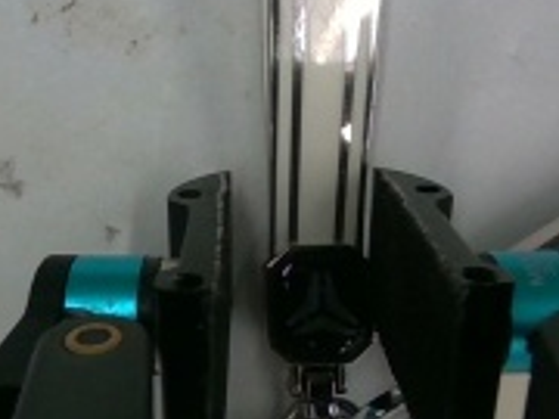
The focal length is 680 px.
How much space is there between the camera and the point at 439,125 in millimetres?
116

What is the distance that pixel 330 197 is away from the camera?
0.090 meters

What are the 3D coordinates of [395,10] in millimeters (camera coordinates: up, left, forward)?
(34, -19, 115)

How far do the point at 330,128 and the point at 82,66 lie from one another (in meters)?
0.047

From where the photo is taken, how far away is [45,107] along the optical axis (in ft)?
0.355

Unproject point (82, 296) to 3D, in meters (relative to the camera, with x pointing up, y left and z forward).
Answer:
(-0.009, 0.022, 0.072)

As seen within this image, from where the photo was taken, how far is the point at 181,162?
0.111m

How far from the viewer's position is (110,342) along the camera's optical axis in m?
0.065

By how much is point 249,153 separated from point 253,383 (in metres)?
0.037

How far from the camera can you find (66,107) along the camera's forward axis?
109 mm

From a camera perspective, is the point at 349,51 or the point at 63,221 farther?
the point at 63,221

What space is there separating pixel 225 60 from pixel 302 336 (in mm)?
48

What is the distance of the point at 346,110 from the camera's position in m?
0.085

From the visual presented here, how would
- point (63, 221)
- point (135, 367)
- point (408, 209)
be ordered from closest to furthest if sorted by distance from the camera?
point (135, 367), point (408, 209), point (63, 221)

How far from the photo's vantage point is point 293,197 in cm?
9.0

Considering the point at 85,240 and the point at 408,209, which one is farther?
the point at 85,240

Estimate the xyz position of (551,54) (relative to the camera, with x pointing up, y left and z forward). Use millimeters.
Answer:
(27, -46, 118)

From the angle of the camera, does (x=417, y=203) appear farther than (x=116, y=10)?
No

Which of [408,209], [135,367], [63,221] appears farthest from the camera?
[63,221]

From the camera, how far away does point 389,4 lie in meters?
0.115

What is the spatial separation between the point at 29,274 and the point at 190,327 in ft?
0.167

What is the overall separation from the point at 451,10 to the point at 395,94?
0.057 ft

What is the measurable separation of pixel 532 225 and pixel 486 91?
0.024 metres
